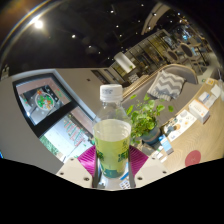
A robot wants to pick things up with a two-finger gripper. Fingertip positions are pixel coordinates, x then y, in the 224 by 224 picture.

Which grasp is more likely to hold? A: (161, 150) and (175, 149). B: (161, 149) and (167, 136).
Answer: A

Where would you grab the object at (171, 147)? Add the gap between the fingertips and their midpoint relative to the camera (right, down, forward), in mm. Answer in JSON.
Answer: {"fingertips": [[162, 153], [170, 139]], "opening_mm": 85, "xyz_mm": [282, 181, 358]}

